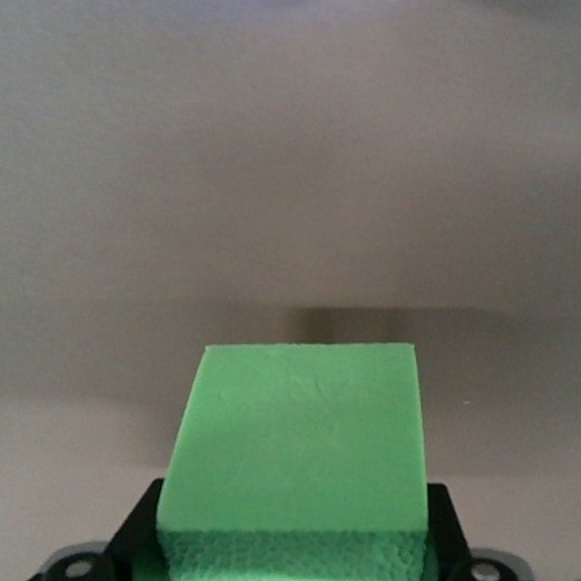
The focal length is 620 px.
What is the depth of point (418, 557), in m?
0.13
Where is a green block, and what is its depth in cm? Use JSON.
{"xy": [295, 516], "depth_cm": 13.4}
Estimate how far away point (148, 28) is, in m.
0.16
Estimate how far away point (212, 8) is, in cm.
15.5
